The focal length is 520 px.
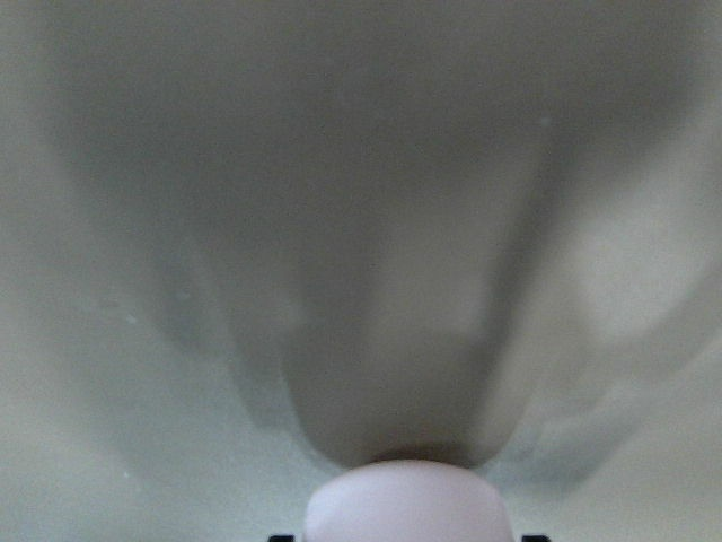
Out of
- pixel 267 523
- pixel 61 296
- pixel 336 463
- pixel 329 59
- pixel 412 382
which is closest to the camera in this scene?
pixel 329 59

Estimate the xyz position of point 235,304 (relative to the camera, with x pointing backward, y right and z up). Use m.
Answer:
(-0.104, -0.025, -0.007)

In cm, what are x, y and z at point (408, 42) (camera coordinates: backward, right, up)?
(-6.7, 0.6, 2.9)

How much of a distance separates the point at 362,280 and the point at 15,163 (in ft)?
0.19

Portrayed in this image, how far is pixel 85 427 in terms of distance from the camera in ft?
0.48

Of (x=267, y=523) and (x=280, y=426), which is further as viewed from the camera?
(x=267, y=523)

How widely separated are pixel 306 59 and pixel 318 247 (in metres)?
0.03

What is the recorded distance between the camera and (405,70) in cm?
6.9

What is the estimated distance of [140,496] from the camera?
0.612ft

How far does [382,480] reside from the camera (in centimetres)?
13.9

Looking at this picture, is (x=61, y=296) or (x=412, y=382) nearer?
(x=61, y=296)

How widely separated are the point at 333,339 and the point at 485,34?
0.221 ft

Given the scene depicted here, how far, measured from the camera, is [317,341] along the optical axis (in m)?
0.11

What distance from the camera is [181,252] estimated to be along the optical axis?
0.305ft

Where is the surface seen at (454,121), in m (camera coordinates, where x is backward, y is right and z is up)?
(-0.074, 0.013, 0.021)

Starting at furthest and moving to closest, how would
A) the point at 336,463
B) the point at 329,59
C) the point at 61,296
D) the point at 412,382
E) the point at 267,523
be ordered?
the point at 267,523 > the point at 336,463 > the point at 412,382 > the point at 61,296 > the point at 329,59

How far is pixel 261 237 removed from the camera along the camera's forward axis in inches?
3.53

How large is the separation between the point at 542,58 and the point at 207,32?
0.140 ft

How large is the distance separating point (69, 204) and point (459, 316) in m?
0.07

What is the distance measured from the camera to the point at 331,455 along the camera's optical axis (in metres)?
0.15

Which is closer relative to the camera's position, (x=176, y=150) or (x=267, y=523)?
(x=176, y=150)

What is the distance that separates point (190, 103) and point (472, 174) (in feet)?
0.14

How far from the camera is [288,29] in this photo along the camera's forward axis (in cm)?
6.4
